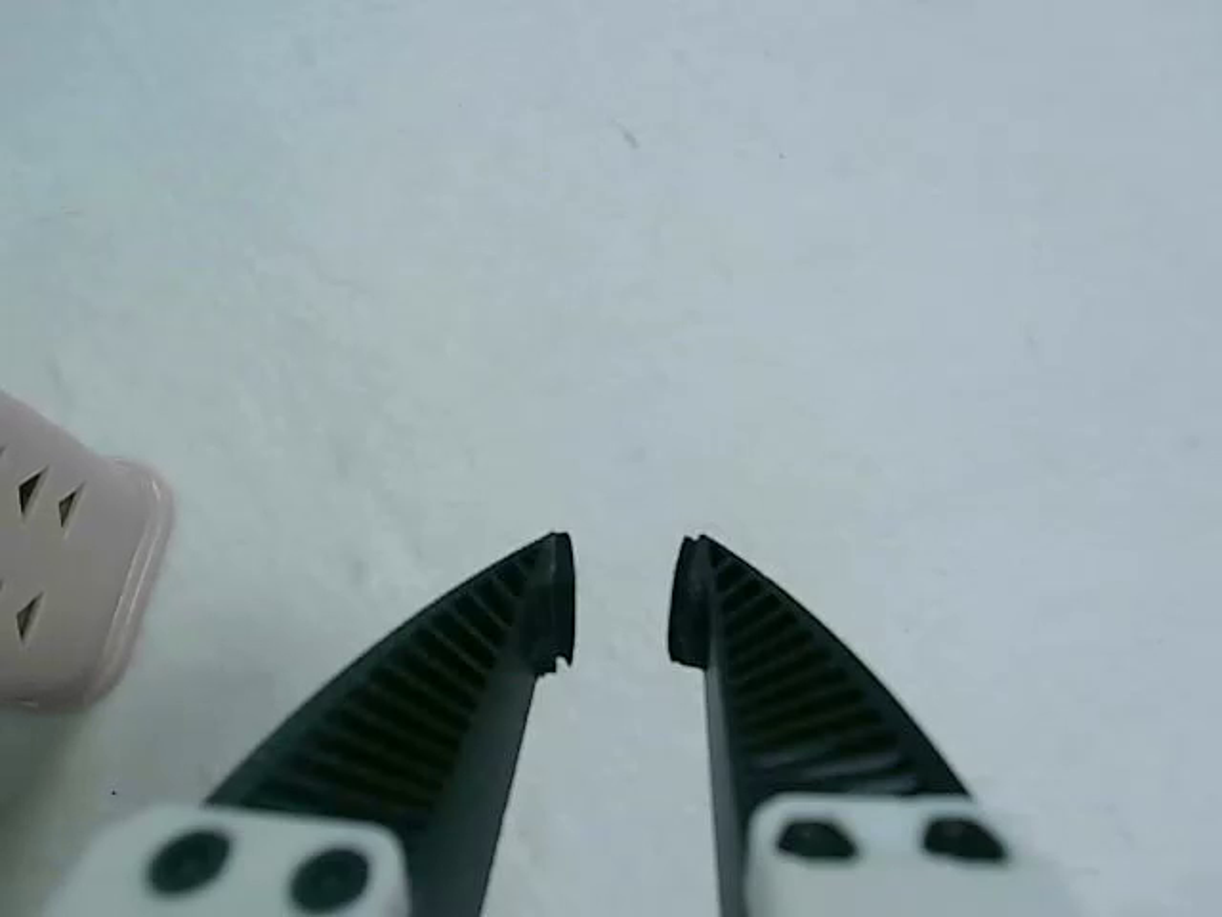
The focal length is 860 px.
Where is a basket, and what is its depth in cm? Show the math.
Position in the image: (67, 554)
Edge pixels: (86, 447), (86, 703)
Apparent span = 703 − 447 = 256 px
True span ≈ 7.0 cm
Depth = focal length × true span ÷ apparent span = 860 × 7.0 ÷ 256 = 23.5 cm
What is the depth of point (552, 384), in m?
0.284
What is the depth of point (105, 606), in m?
0.236
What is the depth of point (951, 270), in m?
0.310
